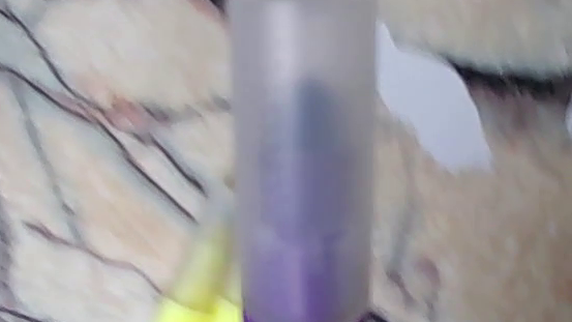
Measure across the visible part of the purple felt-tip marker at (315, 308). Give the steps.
Physical span ~ 1.4 cm
Edge pixels: (244, 308), (368, 308)
Apparent span = 368 - 244 = 124 px
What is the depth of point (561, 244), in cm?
17.5
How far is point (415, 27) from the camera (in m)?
0.199
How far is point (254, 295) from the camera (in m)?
0.073
